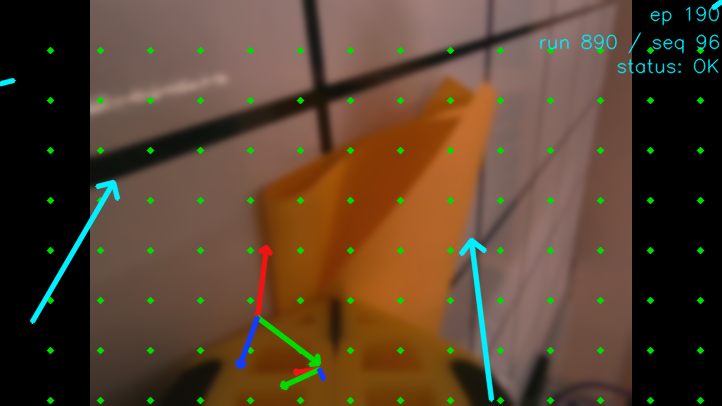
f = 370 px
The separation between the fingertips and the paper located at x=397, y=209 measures 3.2 centimetres.
